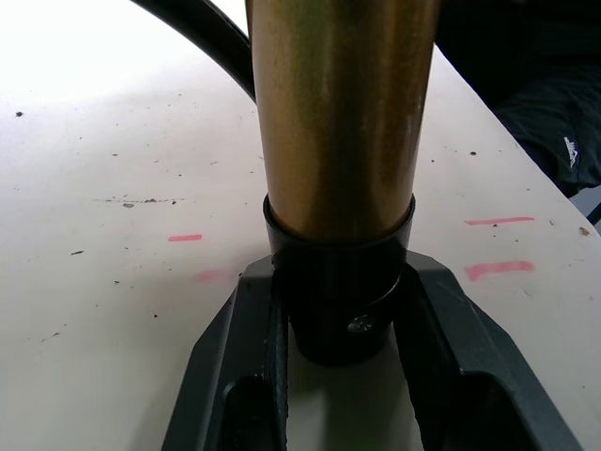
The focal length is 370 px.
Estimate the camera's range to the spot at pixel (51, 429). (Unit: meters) 0.083 m
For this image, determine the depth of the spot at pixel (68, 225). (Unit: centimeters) 13.2 cm
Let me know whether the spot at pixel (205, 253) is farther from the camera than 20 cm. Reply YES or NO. NO
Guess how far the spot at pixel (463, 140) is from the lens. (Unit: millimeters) 167 mm
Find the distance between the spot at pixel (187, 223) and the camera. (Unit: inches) 5.1 in
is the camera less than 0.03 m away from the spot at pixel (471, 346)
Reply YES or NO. NO
